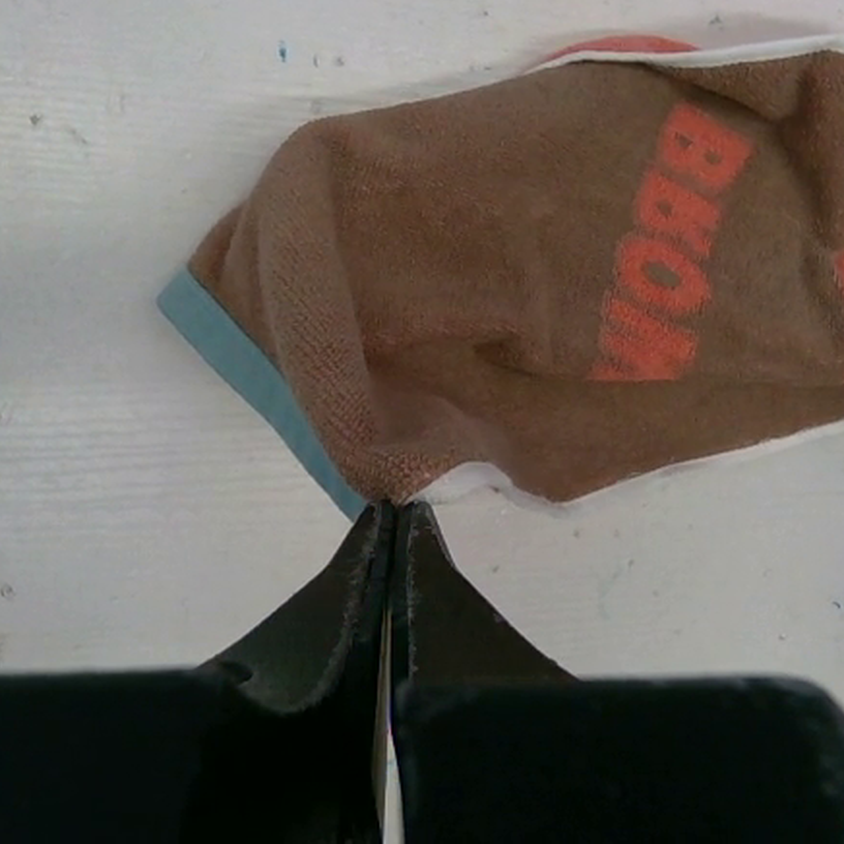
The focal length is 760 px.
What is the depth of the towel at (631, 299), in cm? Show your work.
Actual size: about 16.2 cm
Endpoints: (565, 50), (675, 466)
Size in pixels = sqrt((675 - 565)^2 + (466 - 50)^2) = 430 px
Depth = focal length * actual size / size in pixels = 760 * 16.2 / 430 = 28.6 cm
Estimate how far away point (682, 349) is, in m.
0.280
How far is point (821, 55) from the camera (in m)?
0.273
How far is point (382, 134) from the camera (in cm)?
24.0
